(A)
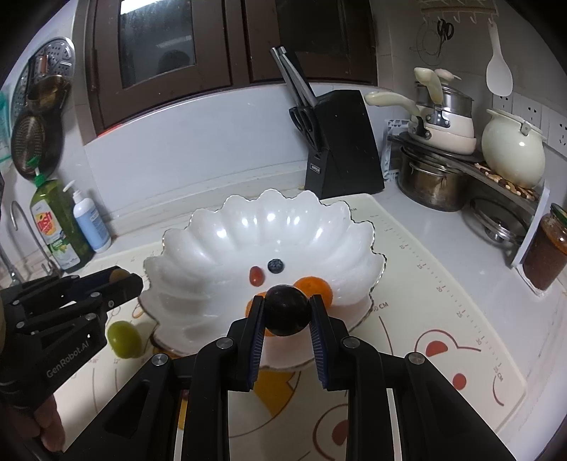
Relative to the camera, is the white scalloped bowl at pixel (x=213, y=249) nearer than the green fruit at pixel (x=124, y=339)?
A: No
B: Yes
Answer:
A
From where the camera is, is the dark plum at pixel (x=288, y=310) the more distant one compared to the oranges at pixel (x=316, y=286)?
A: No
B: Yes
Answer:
A
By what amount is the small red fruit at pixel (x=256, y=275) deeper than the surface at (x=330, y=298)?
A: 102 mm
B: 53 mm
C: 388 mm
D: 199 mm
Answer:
B
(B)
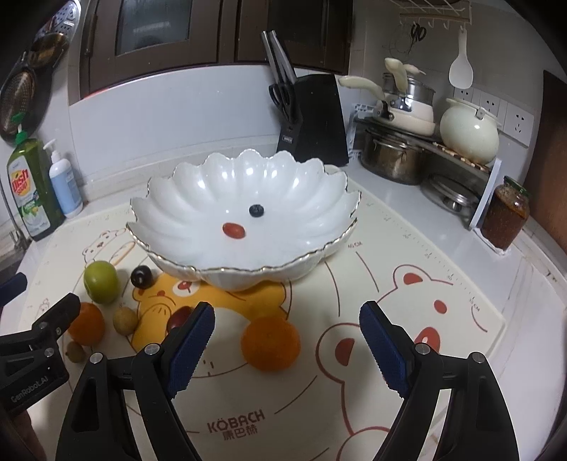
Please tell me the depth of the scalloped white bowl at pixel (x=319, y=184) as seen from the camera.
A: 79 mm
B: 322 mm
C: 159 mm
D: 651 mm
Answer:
B
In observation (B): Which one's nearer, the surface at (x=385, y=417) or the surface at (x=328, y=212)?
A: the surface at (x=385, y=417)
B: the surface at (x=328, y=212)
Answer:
A
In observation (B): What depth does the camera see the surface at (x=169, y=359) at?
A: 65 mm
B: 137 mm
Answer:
A
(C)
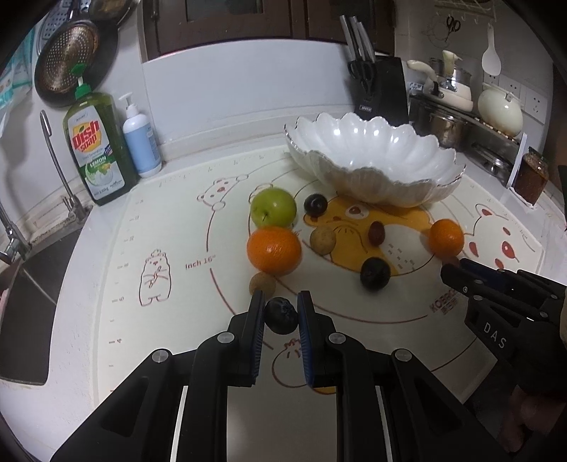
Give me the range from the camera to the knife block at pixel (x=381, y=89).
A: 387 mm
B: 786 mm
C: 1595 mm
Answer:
A
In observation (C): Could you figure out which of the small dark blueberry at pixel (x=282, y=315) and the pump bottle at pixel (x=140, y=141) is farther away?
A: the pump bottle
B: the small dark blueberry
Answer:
A
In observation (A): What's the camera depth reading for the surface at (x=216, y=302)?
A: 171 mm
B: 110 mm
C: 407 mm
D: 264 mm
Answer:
D
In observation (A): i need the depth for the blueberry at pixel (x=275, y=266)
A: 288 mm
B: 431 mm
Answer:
A
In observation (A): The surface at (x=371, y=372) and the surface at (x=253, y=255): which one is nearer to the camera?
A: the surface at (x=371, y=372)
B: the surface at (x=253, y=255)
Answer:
A
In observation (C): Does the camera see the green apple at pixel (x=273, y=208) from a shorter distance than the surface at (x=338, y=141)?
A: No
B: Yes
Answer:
B
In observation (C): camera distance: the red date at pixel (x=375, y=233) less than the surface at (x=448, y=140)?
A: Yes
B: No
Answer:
A
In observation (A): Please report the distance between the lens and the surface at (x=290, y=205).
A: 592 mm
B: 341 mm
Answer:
B
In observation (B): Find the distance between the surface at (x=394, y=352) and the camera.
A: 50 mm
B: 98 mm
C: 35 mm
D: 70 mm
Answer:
D
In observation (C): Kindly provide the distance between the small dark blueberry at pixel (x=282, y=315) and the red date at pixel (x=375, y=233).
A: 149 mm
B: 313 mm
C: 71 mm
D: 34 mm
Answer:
A
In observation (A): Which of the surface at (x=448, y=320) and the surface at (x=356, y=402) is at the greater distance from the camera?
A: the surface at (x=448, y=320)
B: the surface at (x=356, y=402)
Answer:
A
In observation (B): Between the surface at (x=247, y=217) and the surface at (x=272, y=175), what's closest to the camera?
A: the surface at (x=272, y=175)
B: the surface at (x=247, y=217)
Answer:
B
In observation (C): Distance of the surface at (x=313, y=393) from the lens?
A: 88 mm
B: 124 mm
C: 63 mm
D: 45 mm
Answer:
B
